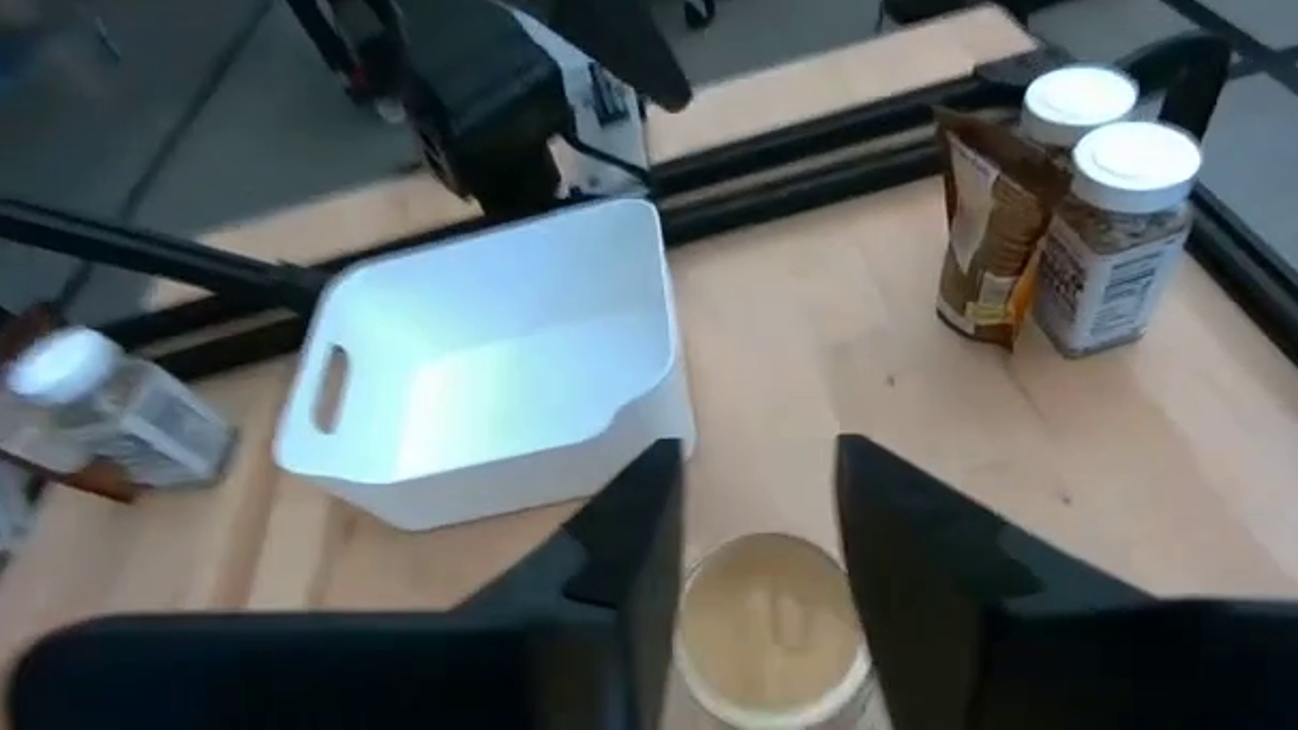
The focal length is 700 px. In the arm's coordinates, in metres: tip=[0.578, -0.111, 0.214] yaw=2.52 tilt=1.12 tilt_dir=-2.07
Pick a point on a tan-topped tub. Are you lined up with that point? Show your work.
Tan-topped tub: pixel (772, 628)
Spot straight below the gripper: (824, 676)
Offset right in the picture ≈ -0.012 m
Offset up in the picture ≈ 0.013 m
Picture right, in the arm's axes = (cos(yaw), sin(yaw)) = (cos(2.52), sin(2.52)) = (-0.813, 0.582)
Picture up, in the arm's axes = (-sin(yaw), cos(yaw)) = (-0.582, -0.813)
Move = offset right × picture right + offset up × picture up = -0.012 × (-0.813, 0.582) + 0.013 × (-0.582, -0.813) = (0.002, -0.018) m
New position = tip + move = (0.578, -0.111) + (0.002, -0.018) = (0.580, -0.129) m
Length of the move = √(0.002² + (-0.018)²) = 0.018 m
Lined up (within 0.02 m)? 0.018 < 0.02, so yes
